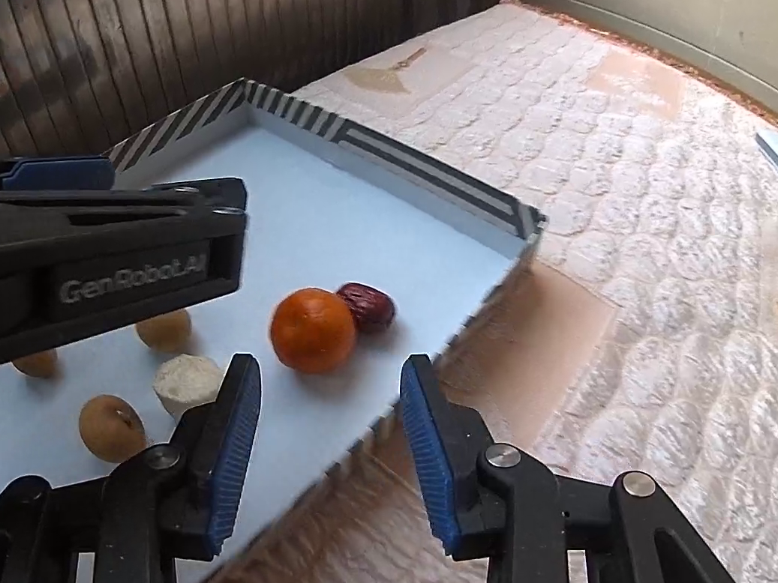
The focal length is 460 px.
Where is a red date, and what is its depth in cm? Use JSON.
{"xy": [366, 306], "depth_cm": 19.0}
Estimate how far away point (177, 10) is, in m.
0.37
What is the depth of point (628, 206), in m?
0.25
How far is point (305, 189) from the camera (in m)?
0.27
